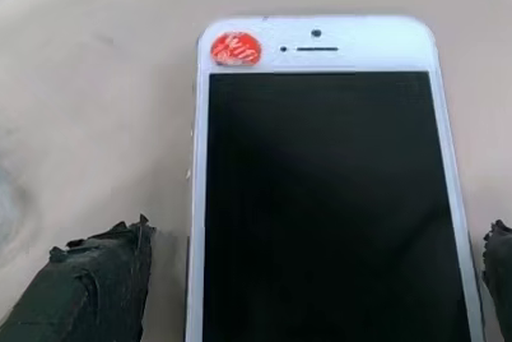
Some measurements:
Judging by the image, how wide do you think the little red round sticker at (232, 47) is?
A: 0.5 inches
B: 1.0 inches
A
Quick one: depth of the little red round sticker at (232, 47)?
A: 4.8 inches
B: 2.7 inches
A
